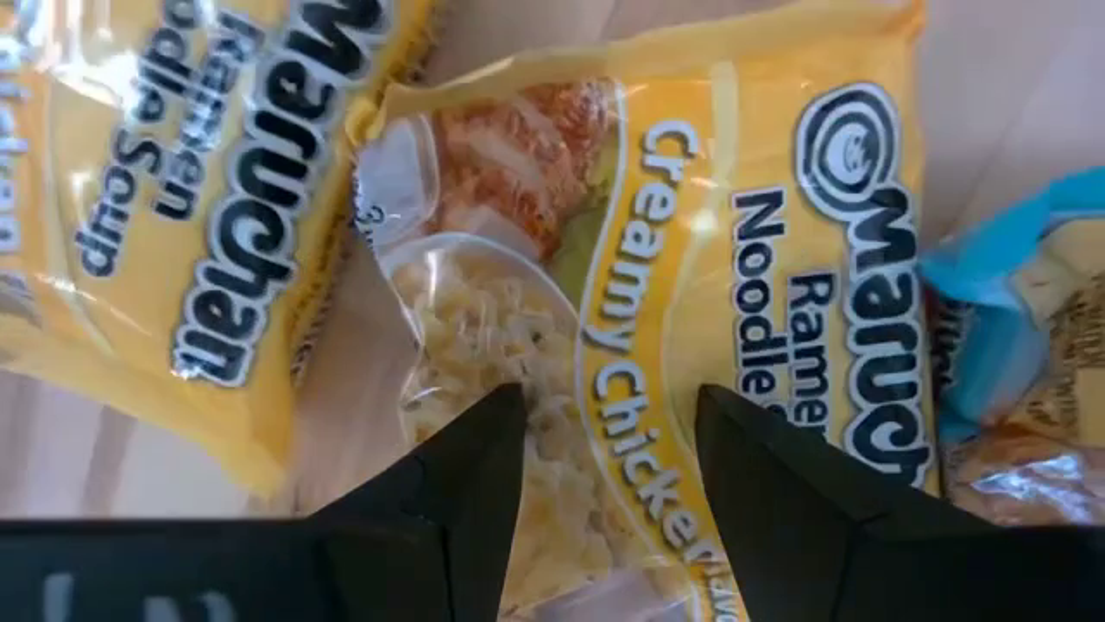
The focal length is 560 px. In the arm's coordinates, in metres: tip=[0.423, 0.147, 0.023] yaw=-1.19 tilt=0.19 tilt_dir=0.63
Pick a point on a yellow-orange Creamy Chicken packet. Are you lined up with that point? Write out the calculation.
Yellow-orange Creamy Chicken packet: at (693, 311)
Going straight down, the gripper lands at: (614, 409)
Gap right in the picture ≈ 0.014 m
Gap up in the picture ≈ 0.019 m
Picture right, in the arm's axes = (cos(yaw), sin(yaw)) = (cos(-1.19), sin(-1.19)) = (0.372, -0.928)
Picture up, in the arm's axes = (-sin(yaw), cos(yaw)) = (0.928, 0.372)
Move = gap right × picture right + gap up × picture up = 0.014 × (0.372, -0.928) + 0.019 × (0.928, 0.372) = (0.023, -0.006) m
Goal = tip + move = (0.423, 0.147) + (0.023, -0.006) = (0.446, 0.141) m
Distance to move = √(0.023² + (-0.006)²) = 0.024 m
Lined up (within 0.02 m)? 0.024 ≥ 0.02, so no
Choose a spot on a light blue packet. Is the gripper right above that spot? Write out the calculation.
Light blue packet: at (1016, 299)
Going straight down, the gripper lands at: (614, 409)
Gap right in the picture ≈ 0.070 m
Gap up in the picture ≈ 0.022 m
Picture right, in the arm's axes = (cos(yaw), sin(yaw)) = (cos(-1.19), sin(-1.19)) = (0.372, -0.928)
Picture up, in the arm's axes = (-sin(yaw), cos(yaw)) = (0.928, 0.372)
Move = gap right × picture right + gap up × picture up = 0.070 × (0.372, -0.928) + 0.022 × (0.928, 0.372) = (0.046, -0.057) m
Goal = tip + move = (0.423, 0.147) + (0.046, -0.057) = (0.469, 0.090) m
Distance to move = √(0.046² + (-0.057)²) = 0.073 m
Lined up (within 0.02 m)? 0.073 ≥ 0.02, so no
